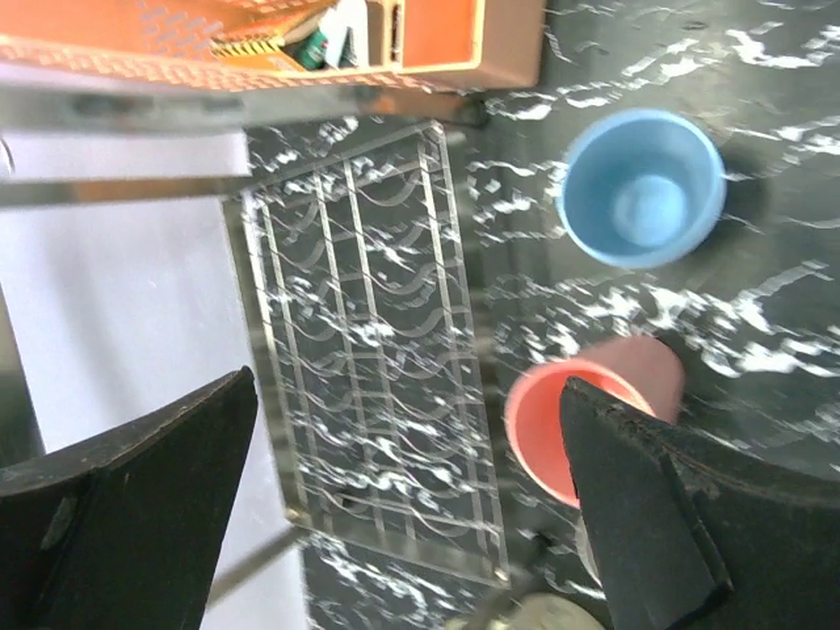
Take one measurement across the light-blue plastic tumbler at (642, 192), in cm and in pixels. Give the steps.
Physical size ~ 8.4 cm
Edge pixels: (626, 267), (661, 110)
Apparent size = sqrt((661 - 626)**2 + (267 - 110)**2) = 161 px
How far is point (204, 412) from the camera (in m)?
0.11
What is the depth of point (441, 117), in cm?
37.3
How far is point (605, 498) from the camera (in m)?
0.11
